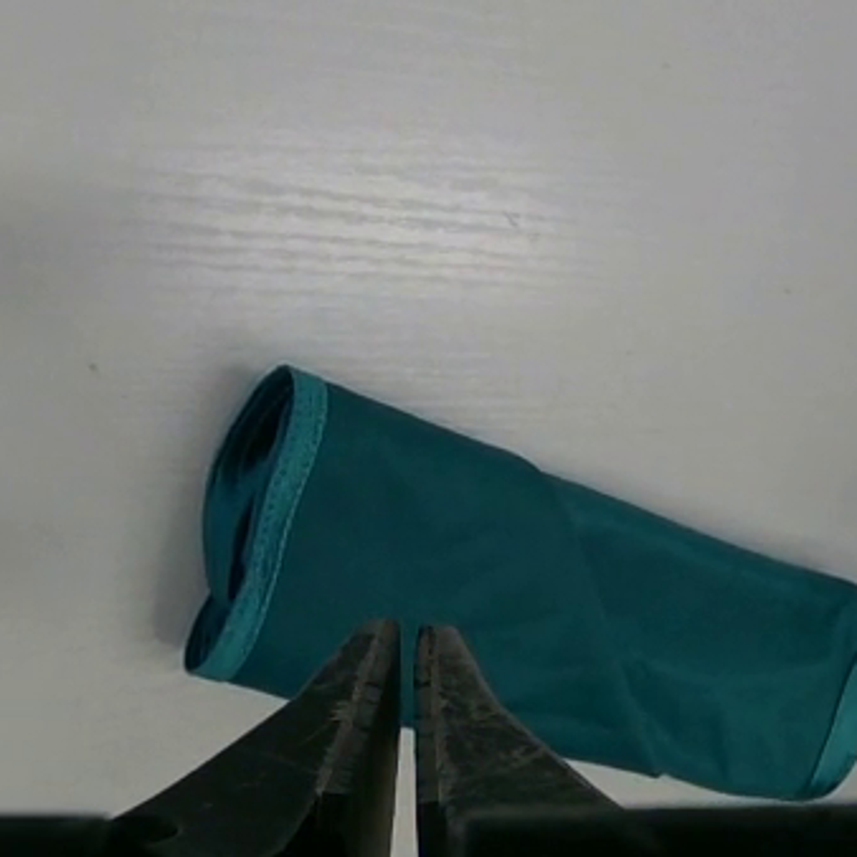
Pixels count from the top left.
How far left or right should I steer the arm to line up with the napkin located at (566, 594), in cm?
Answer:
right: 4.2 cm
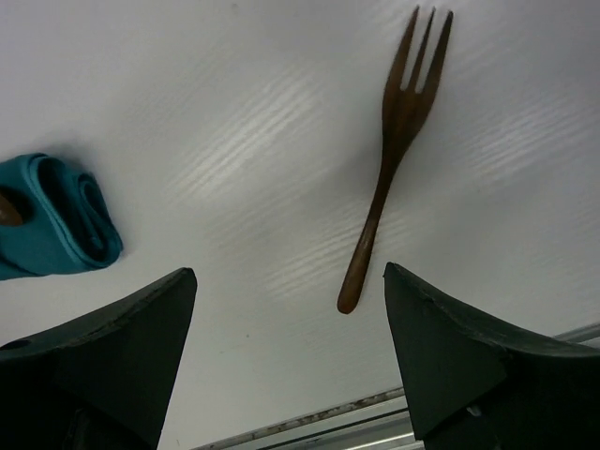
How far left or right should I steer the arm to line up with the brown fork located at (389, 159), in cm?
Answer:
right: 5.0 cm
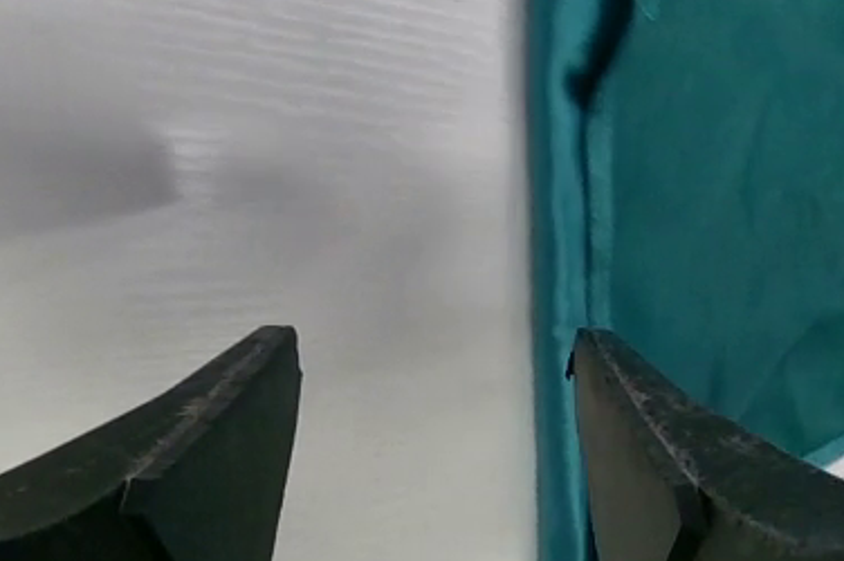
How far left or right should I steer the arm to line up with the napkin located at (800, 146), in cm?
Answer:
right: 10.3 cm
